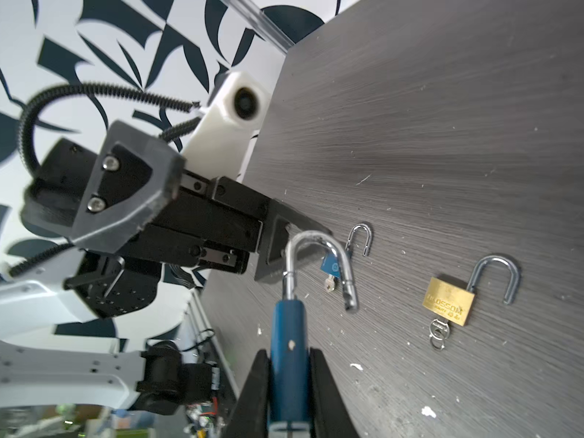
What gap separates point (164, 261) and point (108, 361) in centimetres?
33.6

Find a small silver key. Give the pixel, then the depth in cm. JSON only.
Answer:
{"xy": [438, 333], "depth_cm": 21.4}

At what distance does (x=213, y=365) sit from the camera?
484 millimetres

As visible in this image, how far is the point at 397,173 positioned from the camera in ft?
0.983

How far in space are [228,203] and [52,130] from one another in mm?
594

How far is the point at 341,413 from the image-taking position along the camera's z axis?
0.205ft

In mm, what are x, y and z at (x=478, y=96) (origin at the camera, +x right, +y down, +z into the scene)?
(189, -116, 252)

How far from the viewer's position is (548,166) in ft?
0.638

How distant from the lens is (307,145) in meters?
0.476

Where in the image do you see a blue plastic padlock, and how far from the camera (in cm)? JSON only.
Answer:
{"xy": [288, 322], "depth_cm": 8.5}

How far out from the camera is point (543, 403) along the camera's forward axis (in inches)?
6.32

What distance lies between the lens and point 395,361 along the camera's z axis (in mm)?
238

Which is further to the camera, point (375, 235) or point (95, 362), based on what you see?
point (95, 362)

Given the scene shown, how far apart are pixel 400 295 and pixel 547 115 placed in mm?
188

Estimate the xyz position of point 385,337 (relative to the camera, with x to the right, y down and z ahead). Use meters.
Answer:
(0.096, 0.115, 0.253)

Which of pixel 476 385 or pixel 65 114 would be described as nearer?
pixel 476 385

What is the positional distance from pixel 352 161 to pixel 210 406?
1.573 feet

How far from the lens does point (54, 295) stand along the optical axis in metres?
0.229

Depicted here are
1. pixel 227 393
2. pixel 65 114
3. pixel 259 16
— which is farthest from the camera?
pixel 259 16
